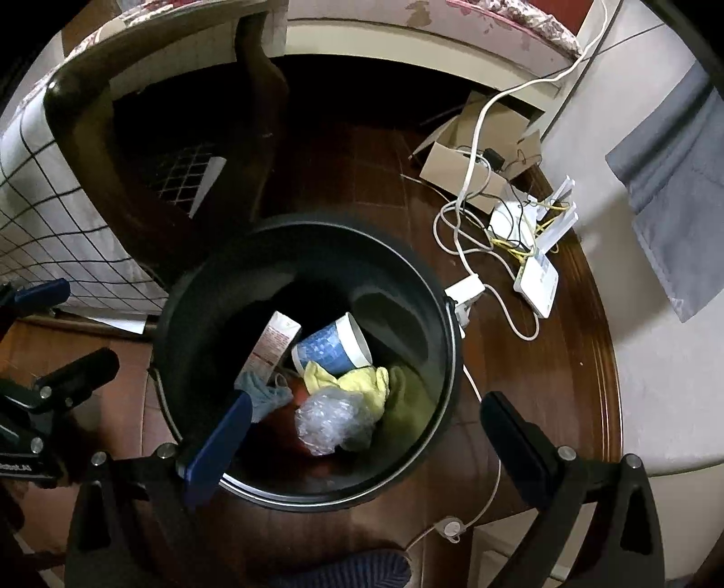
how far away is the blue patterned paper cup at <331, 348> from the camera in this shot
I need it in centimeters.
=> Roughly 32 cm.
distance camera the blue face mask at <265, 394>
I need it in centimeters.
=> 29 cm.
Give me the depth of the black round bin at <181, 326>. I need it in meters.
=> Depth: 0.20 m.
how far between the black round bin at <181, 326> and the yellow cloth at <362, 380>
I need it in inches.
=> I'd say 8 in.
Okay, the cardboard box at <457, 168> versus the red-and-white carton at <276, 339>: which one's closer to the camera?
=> The red-and-white carton is nearer.
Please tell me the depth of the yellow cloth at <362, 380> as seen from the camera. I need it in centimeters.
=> About 32 cm.
